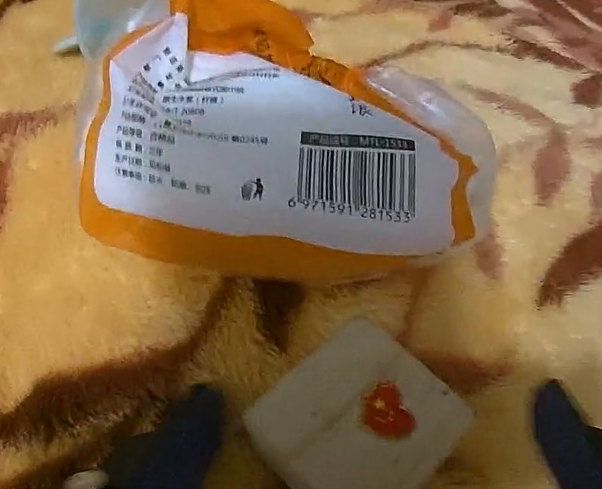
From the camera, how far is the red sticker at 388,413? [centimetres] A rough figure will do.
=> 8
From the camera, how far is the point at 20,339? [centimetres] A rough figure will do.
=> 11
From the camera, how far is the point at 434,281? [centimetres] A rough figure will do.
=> 14
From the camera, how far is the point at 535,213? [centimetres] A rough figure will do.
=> 16
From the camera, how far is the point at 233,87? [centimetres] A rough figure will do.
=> 11
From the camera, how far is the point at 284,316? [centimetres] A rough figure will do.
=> 12
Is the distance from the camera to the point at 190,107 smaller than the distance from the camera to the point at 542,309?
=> yes
